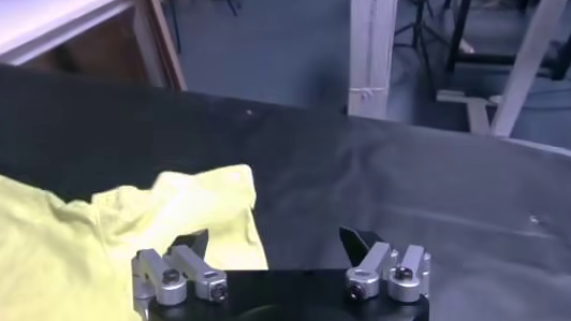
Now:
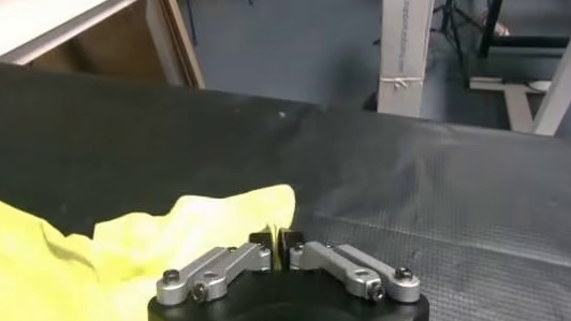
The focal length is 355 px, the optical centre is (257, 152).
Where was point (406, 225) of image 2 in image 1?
[336, 194]
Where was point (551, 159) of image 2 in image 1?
[450, 147]
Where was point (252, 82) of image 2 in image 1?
[234, 89]
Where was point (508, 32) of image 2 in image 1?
[472, 50]
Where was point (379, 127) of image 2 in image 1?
[325, 122]
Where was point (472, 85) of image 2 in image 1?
[439, 97]
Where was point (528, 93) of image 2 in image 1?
[487, 106]
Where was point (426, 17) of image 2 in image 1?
[389, 34]
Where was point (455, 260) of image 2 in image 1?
[368, 217]
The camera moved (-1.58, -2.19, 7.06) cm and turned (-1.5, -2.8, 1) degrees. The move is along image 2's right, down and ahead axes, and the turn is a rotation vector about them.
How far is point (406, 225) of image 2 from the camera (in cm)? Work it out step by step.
In image 1: (336, 194)
Lens distortion: small
With the camera's turn undone = (336, 194) rotated by (1.5, 2.8, -1) degrees = (355, 184)
Parallax in x = 355 - 406 = -51 px
Pixels from centre = 355 - 257 = 98 px
Depth = (focal length * move right - pixels from centre * move ahead) / parallax = (355 * (-1.58) - 98 * 7.06) / (-51) = (-560.9 - 691.88) / (-51) = -1252.78 / (-51) = 24.6 cm
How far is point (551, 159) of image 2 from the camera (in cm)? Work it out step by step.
In image 1: (450, 147)
Lens distortion: small
With the camera's turn undone = (450, 147) rotated by (1.5, 2.8, -1) degrees = (473, 134)
Parallax in x = 473 - 551 = -78 px
Pixels from centre = 473 - 257 = 216 px
Depth = (focal length * move right - pixels from centre * move ahead) / parallax = (355 * (-1.58) - 216 * 7.06) / (-78) = (-560.9 - 1524.96) / (-78) = -2085.86 / (-78) = 26.7 cm
